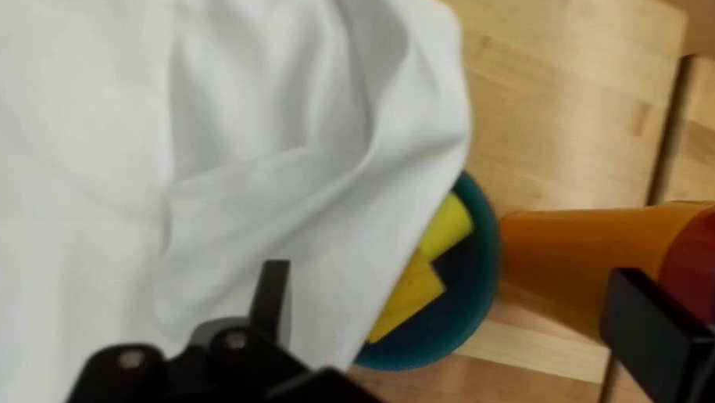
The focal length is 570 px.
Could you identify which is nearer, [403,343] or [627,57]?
[403,343]

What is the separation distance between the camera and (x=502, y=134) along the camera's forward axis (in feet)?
1.27

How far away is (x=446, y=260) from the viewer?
32.7cm

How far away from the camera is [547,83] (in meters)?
0.40

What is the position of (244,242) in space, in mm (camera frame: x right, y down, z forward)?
(-53, 19, 268)

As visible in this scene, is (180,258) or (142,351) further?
(180,258)

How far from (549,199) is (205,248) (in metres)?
0.24

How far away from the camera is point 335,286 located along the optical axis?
0.900 feet

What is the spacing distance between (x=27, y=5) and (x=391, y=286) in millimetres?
234

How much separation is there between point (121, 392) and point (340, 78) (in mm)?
238

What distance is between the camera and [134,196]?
1.022 feet

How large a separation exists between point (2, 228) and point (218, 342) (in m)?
0.24

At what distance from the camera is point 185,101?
318 millimetres

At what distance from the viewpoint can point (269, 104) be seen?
327 millimetres

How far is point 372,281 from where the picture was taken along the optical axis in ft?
0.90

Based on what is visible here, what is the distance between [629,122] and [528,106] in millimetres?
86

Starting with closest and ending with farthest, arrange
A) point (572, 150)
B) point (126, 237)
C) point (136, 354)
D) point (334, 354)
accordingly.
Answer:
point (136, 354) → point (334, 354) → point (126, 237) → point (572, 150)

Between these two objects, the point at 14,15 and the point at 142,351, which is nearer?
the point at 142,351

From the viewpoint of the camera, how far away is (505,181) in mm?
390

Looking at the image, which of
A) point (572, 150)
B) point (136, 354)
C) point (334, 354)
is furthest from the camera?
point (572, 150)

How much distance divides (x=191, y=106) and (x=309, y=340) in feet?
0.47

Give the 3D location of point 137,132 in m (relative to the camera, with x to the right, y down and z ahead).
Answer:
(-0.120, -0.037, 0.312)

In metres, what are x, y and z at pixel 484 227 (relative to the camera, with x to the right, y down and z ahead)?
(0.069, 0.014, 0.313)
